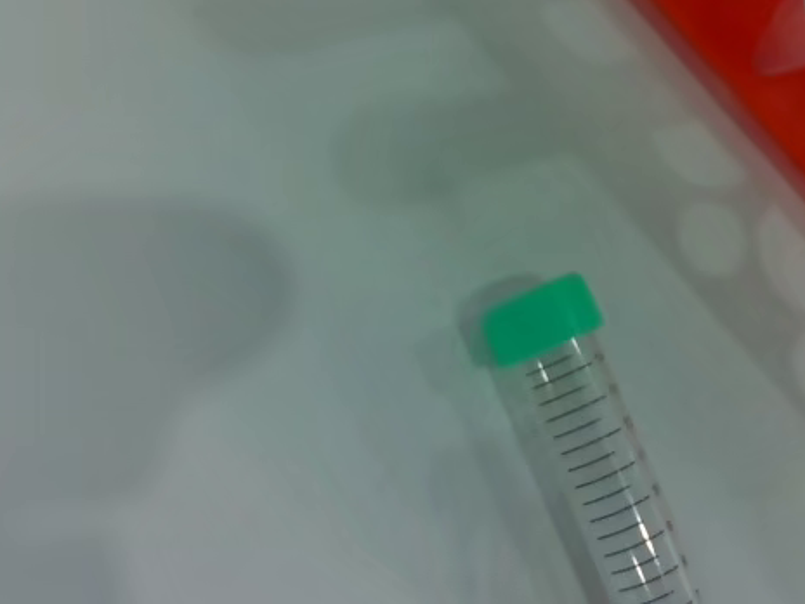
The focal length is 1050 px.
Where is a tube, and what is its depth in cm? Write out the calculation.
Pixel: (582, 474)
Edge pixels: (534, 473), (636, 437)
Apparent span = sqrt((636 - 534)^2 + (473 - 437)^2) = 108 px
Actual span ≈ 2.1 cm
Depth = focal length * actual span / apparent span = 1050 * 2.1 / 108 = 20.4 cm
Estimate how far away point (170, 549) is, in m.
0.17
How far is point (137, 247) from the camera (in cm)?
18.1
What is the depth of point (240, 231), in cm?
18.8
